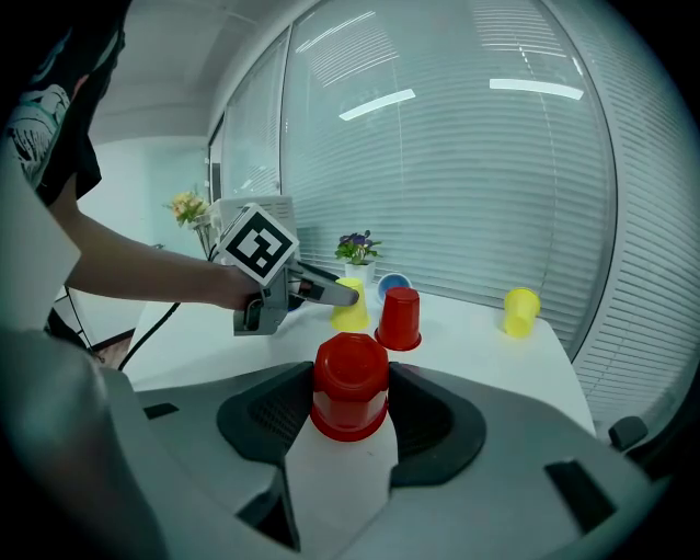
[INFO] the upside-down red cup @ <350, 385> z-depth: 8.0 cm
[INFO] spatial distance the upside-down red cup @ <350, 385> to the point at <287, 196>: 59.2 cm
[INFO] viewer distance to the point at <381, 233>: 46.3 cm
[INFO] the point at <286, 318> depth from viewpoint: 31.4 cm
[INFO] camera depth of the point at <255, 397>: 5.0 cm
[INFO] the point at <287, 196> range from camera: 51.3 cm
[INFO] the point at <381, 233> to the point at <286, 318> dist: 33.7 cm
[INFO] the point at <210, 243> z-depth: 52.9 cm
